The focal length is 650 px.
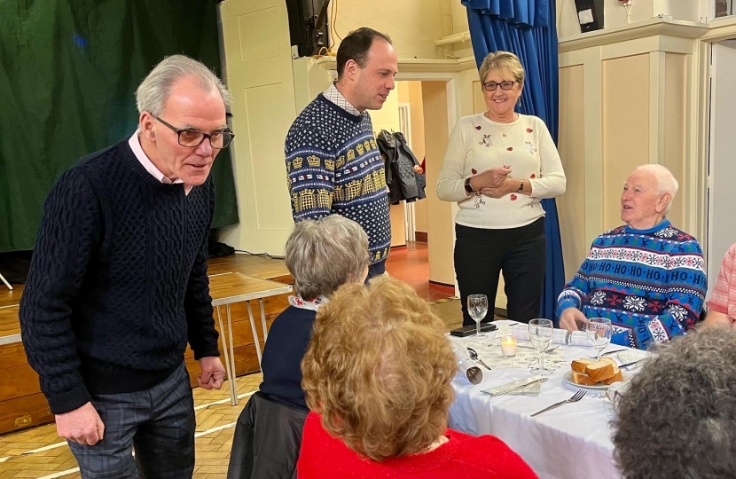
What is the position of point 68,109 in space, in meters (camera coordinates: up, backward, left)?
(0.96, -4.78, 2.21)

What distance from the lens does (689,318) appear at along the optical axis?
2.18m

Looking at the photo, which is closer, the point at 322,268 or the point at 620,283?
the point at 322,268

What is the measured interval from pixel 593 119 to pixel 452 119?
4.45 ft

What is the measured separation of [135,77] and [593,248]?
3.90 meters

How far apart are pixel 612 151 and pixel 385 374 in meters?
3.69

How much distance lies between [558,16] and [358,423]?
4093 mm

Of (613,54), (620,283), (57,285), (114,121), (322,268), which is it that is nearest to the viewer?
(57,285)

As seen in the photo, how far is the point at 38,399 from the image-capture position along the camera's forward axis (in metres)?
3.60

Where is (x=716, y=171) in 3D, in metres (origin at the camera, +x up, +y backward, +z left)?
(0.44, -4.23, -2.28)

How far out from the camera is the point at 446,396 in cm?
102

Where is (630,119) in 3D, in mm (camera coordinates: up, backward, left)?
(759, -4082, -1661)

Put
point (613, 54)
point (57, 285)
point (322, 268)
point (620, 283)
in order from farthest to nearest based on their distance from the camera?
1. point (613, 54)
2. point (620, 283)
3. point (322, 268)
4. point (57, 285)

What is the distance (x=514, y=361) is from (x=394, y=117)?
624 cm

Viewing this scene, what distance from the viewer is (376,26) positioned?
4.98m

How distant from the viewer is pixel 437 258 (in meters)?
6.02

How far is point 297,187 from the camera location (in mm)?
2268

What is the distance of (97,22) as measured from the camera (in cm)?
482

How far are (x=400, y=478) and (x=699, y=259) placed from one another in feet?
5.46

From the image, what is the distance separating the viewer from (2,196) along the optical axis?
15.2ft

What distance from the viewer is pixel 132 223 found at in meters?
1.51

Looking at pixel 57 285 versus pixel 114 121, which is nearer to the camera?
pixel 57 285

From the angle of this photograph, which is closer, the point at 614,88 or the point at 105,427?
the point at 105,427
